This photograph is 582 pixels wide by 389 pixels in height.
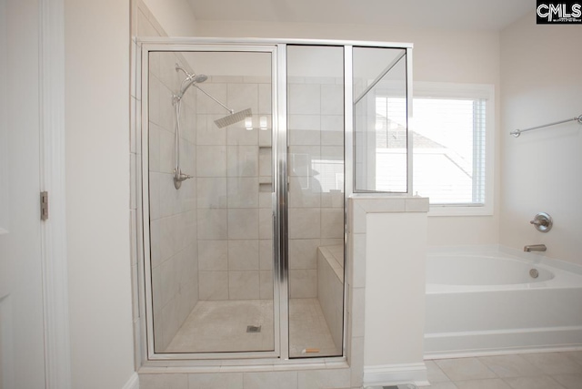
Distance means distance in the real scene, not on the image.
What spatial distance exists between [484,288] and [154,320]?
6.93 feet

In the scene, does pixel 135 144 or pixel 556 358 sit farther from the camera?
pixel 556 358

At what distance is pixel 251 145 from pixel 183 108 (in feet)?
1.51

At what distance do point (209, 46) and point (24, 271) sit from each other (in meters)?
1.28

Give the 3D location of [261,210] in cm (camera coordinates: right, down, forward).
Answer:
(-17, 9, 145)

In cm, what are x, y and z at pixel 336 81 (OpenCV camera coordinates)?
(25, -63, 142)

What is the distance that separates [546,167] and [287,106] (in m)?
2.35

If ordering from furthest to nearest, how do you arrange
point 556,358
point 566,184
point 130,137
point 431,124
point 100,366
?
point 431,124 → point 566,184 → point 556,358 → point 130,137 → point 100,366

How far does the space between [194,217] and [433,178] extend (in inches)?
90.9

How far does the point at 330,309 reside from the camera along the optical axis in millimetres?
1480

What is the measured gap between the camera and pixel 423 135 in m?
2.57

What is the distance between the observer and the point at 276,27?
2.42 m

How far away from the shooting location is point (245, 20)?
2.39 meters

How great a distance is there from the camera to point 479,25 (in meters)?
2.46

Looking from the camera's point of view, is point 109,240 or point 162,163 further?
point 162,163

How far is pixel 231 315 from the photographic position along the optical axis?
151 cm

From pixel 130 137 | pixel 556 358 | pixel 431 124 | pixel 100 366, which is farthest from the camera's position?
pixel 431 124

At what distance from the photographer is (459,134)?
2.60 metres

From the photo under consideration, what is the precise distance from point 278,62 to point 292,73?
9 centimetres

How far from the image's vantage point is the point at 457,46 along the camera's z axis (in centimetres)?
253

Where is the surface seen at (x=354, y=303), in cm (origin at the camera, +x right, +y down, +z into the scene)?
(34, 59, 138)

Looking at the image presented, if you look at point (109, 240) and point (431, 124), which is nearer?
point (109, 240)

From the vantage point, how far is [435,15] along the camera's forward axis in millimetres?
2318
